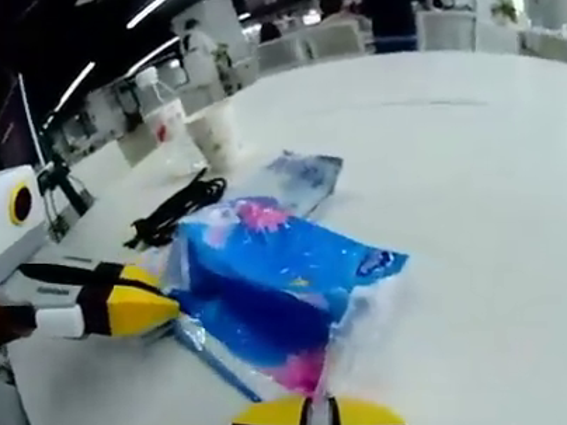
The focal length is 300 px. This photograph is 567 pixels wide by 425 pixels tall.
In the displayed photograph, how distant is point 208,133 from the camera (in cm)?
35.2

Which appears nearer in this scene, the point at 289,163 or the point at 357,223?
the point at 357,223

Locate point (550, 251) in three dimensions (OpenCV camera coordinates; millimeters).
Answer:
(164, 16, 127)

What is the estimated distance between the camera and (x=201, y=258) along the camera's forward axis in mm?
174

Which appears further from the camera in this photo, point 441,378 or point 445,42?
point 445,42

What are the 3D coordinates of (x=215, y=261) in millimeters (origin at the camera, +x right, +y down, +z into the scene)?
(-40, 27, 167)

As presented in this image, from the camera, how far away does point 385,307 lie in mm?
146

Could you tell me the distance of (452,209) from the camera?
18.7cm

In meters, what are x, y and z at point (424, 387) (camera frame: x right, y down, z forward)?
(0.062, 0.076, 0.103)

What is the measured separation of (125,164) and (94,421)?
2.107m

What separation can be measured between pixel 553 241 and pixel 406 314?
0.381 feet

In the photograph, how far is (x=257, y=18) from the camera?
302.5 centimetres

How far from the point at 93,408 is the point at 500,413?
0.845 ft

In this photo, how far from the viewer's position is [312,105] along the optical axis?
50.3cm

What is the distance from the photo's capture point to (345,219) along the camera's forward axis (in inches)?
8.58

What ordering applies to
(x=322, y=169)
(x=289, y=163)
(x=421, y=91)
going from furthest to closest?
(x=421, y=91)
(x=289, y=163)
(x=322, y=169)

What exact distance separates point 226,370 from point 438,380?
4.33 inches

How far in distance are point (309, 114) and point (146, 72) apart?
0.263 metres

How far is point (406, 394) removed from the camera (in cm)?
10.4

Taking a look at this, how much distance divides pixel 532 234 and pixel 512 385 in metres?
0.106

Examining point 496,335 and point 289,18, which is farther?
point 289,18

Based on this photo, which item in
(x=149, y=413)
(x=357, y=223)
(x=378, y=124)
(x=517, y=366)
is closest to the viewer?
(x=517, y=366)

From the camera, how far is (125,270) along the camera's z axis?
185 mm
